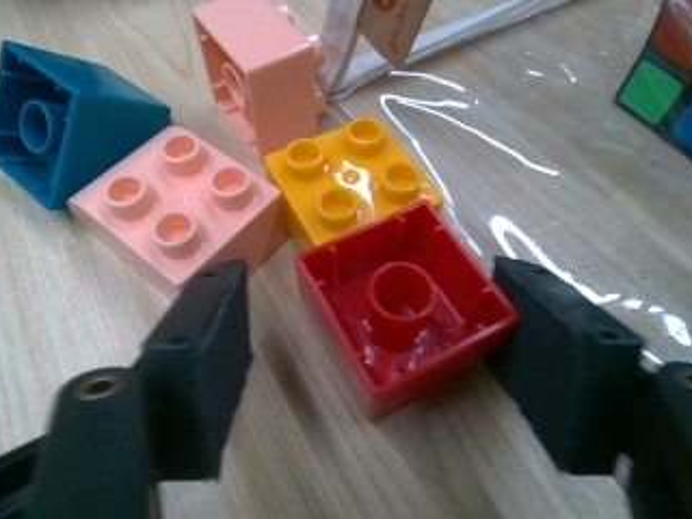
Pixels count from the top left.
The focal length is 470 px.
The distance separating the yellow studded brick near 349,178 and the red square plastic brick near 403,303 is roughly 3.4 cm.
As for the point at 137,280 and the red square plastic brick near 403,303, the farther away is the point at 137,280.
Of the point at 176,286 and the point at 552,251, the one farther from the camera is the point at 552,251.
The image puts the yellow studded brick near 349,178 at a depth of 11.0 cm.
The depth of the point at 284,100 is 12.2 cm.
